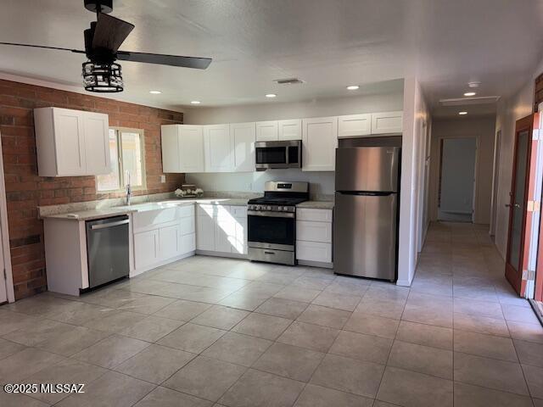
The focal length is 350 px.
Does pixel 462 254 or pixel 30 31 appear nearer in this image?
pixel 30 31

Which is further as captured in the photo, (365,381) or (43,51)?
(43,51)

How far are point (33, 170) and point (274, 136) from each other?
3.19 m

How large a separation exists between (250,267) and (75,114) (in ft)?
9.81

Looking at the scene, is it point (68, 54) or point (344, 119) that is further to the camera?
point (344, 119)

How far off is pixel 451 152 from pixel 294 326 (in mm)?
8900

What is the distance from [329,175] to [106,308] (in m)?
3.58

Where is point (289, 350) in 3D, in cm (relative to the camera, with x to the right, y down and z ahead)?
(15, 117, 283)

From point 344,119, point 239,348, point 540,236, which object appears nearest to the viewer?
point 239,348

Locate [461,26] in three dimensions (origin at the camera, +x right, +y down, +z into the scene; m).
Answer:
(1.38, -1.28, 2.57)

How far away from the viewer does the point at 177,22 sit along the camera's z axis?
245 cm

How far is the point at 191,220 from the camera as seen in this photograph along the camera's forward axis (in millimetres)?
5734

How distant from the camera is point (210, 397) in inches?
89.1

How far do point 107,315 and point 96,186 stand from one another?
1.97 meters

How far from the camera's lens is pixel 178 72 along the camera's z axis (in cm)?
378

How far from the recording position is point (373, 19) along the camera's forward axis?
7.89 ft

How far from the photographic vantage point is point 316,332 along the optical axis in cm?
312

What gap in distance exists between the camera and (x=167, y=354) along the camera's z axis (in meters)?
2.79

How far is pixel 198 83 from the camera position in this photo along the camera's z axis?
4.31 meters

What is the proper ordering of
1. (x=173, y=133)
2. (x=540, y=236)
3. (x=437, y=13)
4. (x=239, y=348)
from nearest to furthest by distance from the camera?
(x=437, y=13)
(x=239, y=348)
(x=540, y=236)
(x=173, y=133)

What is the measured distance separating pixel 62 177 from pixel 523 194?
5.38m

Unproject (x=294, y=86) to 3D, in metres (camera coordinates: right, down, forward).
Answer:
(0.30, -1.51, 4.58)

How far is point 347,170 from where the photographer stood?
453 centimetres
